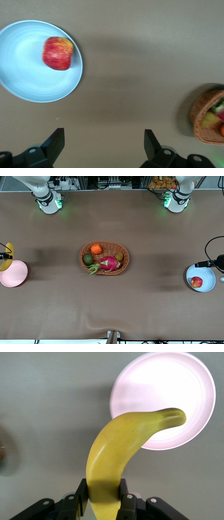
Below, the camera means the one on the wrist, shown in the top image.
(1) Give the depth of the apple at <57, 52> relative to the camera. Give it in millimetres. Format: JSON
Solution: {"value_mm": 277}
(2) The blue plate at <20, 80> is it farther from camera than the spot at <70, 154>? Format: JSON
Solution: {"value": false}
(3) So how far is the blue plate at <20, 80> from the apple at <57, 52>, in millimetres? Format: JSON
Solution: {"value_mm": 149}
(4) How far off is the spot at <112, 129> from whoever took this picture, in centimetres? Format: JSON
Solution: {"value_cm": 47.7}
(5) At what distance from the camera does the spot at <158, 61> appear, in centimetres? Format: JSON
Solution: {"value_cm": 42.5}
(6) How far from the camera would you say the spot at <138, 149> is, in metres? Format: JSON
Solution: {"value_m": 0.542}
